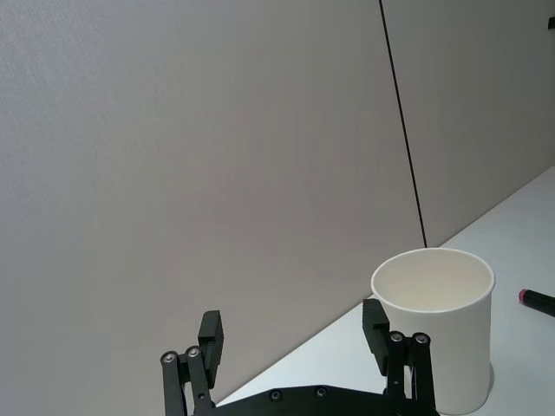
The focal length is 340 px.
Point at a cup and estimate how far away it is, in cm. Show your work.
Position in the image: (432, 290)
Edges: (416, 250), (488, 390)
Apparent span = √((488 - 416)² + (390 - 250)²) = 157 px
Physical span ≈ 12.7 cm
Distance from the camera = focal length · physical span / apparent span = 340 · 12.7 / 157 = 27.5 cm
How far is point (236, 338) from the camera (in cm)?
34.8
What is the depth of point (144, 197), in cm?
29.1
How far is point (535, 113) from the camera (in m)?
0.603
